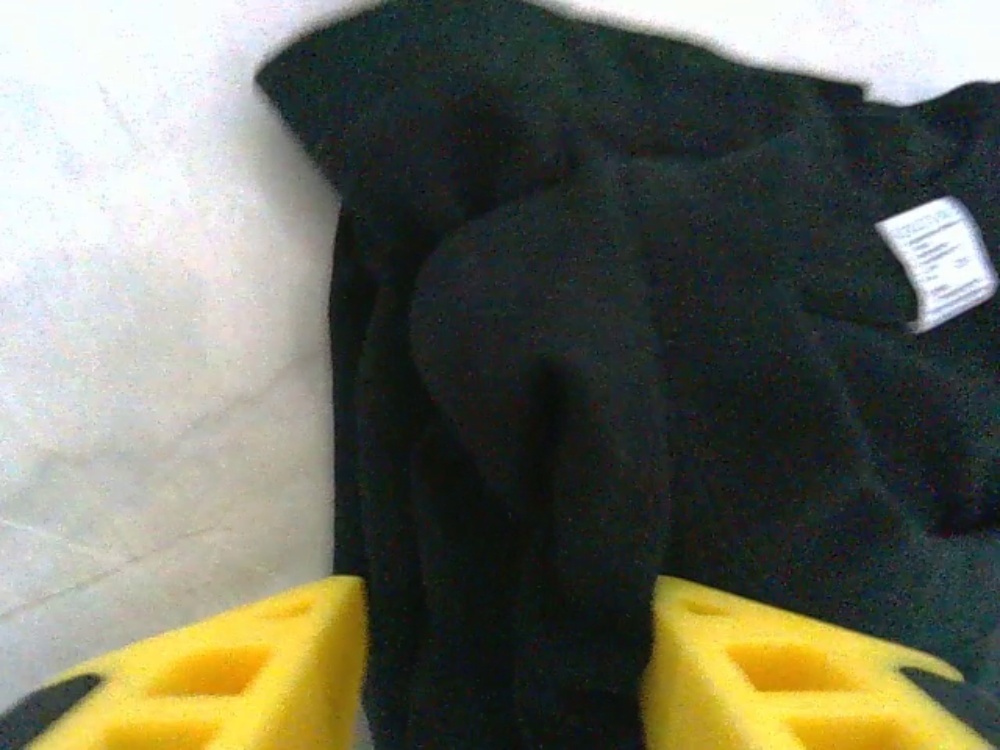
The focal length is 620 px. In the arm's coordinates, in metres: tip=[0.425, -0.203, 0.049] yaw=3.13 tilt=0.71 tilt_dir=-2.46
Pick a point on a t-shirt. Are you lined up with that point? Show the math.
T-shirt: at (625, 360)
Where the gripper would land if lowered vertically: (496, 609)
Gap right in the picture ≈ 0.006 m
Gap up in the picture ≈ 0.038 m
Picture right, in the arm's axes = (cos(yaw), sin(yaw)) = (cos(3.13), sin(3.13)) = (-1.000, 0.012)
Picture up, in the arm's axes = (-sin(yaw), cos(yaw)) = (-0.012, -1.000)
Move = gap right × picture right + gap up × picture up = 0.006 × (-1.000, 0.012) + 0.038 × (-0.012, -1.000) = (-0.006, -0.038) m
Target = tip + move = (0.425, -0.203) + (-0.006, -0.038) = (0.419, -0.241) m
Distance to move = √((-0.006)² + (-0.038)²) = 0.038 m
Lined up (within 0.02 m)? 0.038 ≥ 0.02, so no
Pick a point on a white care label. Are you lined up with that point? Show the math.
White care label: at (935, 266)
Where the gripper would land if lowered vertically: (496, 609)
Gap right in the picture ≈ 0.113 m
Gap up in the picture ≈ 0.059 m
Picture right, in the arm's axes = (cos(yaw), sin(yaw)) = (cos(3.13), sin(3.13)) = (-1.000, 0.012)
Picture up, in the arm's axes = (-sin(yaw), cos(yaw)) = (-0.012, -1.000)
Move = gap right × picture right + gap up × picture up = 0.113 × (-1.000, 0.012) + 0.059 × (-0.012, -1.000) = (-0.114, -0.058) m
Target = tip + move = (0.425, -0.203) + (-0.114, -0.058) = (0.311, -0.261) m
Distance to move = √((-0.114)² + (-0.058)²) = 0.128 m
Lined up (within 0.02 m)? 0.128 ≥ 0.02, so no
